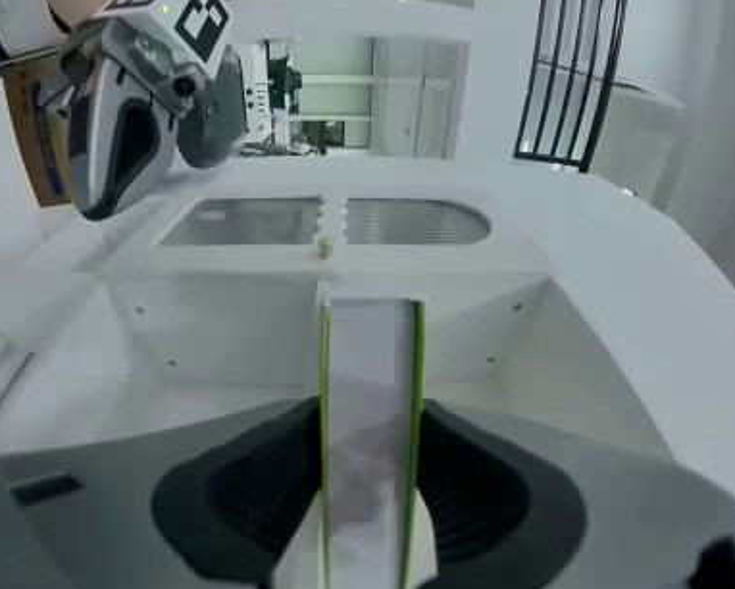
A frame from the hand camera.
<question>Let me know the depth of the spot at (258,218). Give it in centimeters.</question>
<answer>45.0 cm</answer>
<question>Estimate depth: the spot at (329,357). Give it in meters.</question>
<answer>0.094 m</answer>
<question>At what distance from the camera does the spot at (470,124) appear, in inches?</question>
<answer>65.9 in</answer>
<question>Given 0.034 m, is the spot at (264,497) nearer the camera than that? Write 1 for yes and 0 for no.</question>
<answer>0</answer>
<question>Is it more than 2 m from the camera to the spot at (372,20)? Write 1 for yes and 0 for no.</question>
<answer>0</answer>
